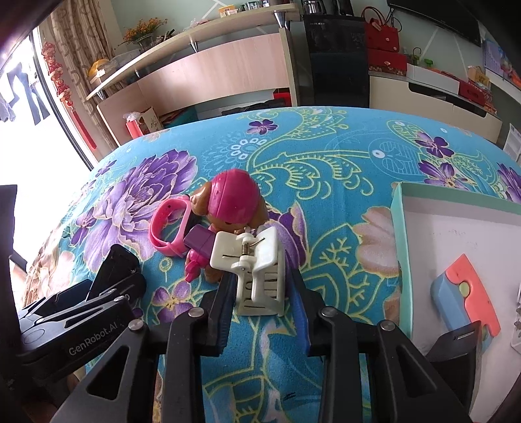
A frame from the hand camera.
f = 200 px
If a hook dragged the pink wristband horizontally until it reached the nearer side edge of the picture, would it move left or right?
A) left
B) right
A
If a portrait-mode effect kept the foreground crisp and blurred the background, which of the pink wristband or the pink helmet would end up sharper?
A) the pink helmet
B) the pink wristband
A
